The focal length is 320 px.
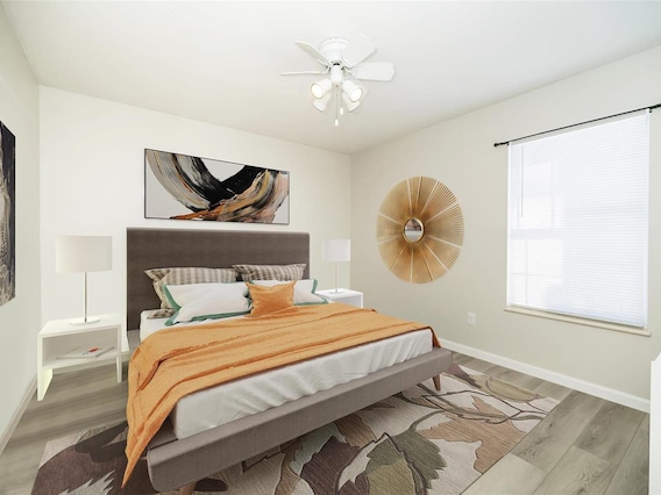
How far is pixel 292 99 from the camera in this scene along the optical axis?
3.06 metres

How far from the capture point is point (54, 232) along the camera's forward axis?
2.91 meters

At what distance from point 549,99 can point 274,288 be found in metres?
3.02

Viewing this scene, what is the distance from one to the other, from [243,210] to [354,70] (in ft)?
7.44

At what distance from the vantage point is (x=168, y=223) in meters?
3.46

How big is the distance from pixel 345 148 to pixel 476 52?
2465 mm

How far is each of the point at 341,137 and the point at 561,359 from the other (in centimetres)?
337

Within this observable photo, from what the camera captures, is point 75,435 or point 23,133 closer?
point 75,435

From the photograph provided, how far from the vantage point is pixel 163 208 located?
11.2 feet

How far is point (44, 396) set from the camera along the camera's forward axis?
2495 millimetres

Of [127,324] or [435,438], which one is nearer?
[435,438]

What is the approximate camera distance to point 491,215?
3223 millimetres

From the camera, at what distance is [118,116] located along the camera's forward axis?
316 cm

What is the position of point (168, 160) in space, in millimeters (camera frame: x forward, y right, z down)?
(3401, -1718, -919)

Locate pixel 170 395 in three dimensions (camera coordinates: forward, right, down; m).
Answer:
(1.48, -0.74, 0.69)

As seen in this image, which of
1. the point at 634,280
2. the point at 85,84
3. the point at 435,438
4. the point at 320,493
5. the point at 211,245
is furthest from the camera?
the point at 211,245

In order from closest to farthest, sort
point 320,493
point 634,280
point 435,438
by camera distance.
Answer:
point 320,493 < point 435,438 < point 634,280

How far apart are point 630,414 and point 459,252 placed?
1.84m

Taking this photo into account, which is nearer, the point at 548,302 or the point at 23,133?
the point at 23,133

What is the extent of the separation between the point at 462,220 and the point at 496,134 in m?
0.92

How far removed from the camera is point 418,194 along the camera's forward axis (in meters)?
3.93

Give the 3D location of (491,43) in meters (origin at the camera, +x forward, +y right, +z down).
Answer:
(2.21, 1.13, -1.42)

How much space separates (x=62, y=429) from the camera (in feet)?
6.84
